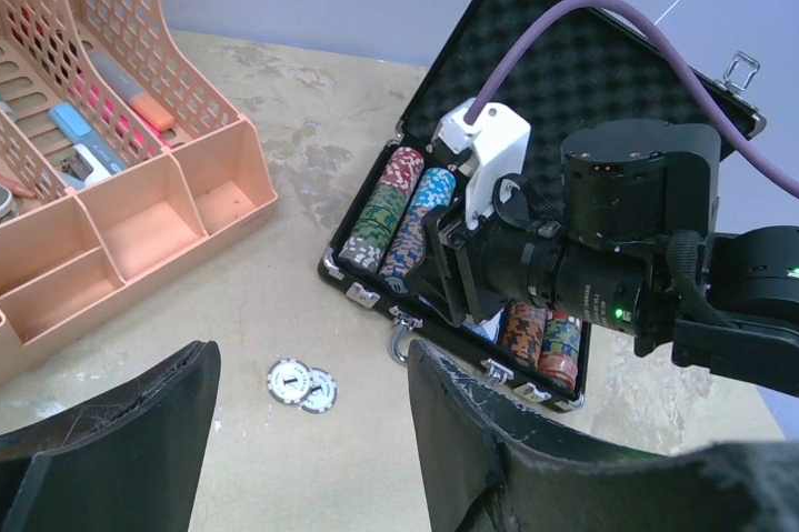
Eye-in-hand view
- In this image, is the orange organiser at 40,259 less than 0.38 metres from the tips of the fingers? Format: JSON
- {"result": true}
